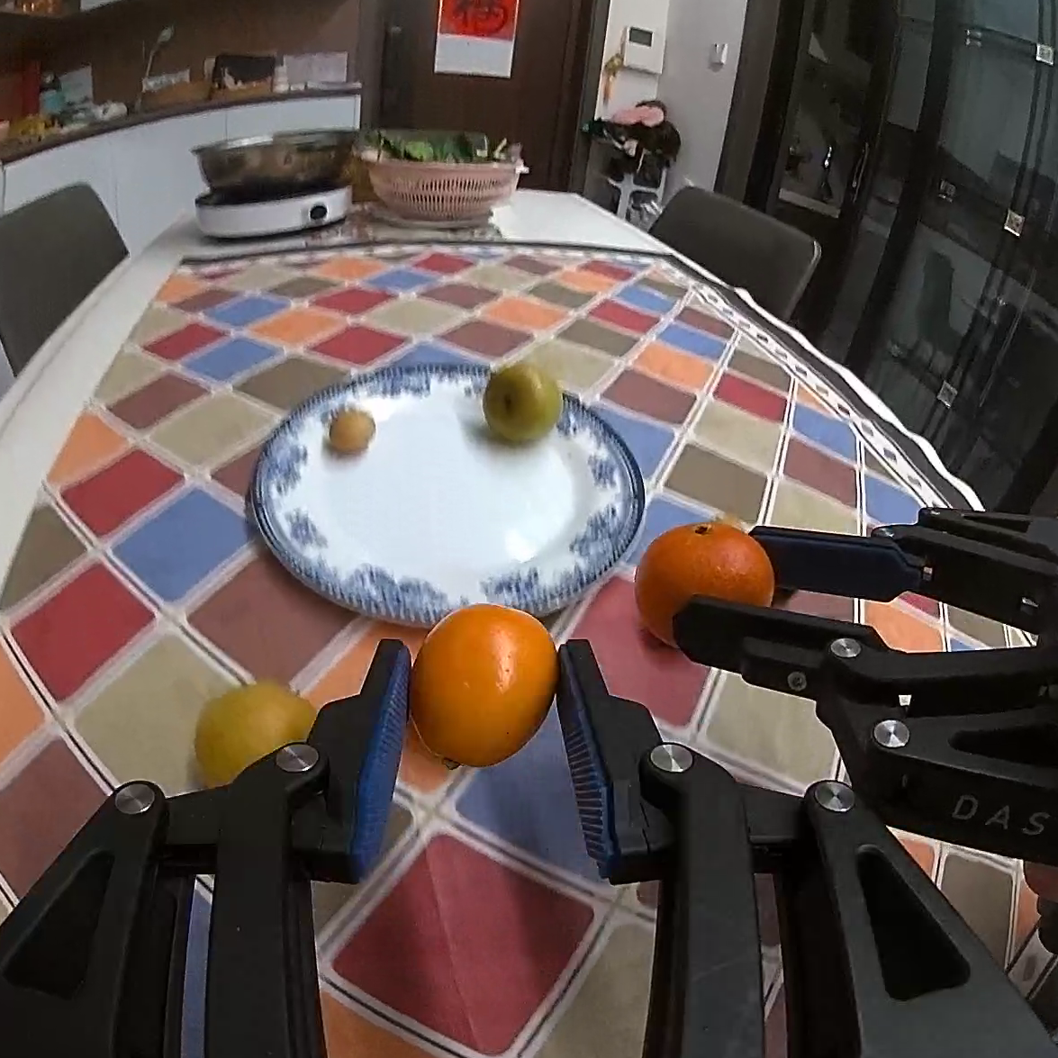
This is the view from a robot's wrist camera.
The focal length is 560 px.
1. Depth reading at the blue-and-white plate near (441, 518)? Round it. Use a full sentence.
In this image, the depth of the blue-and-white plate near (441, 518) is roughly 11 inches.
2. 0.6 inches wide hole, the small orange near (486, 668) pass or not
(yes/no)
no
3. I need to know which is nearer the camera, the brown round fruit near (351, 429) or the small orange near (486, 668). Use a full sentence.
Comparing how far the brown round fruit near (351, 429) and the small orange near (486, 668) are from the camera, the nearer is the small orange.
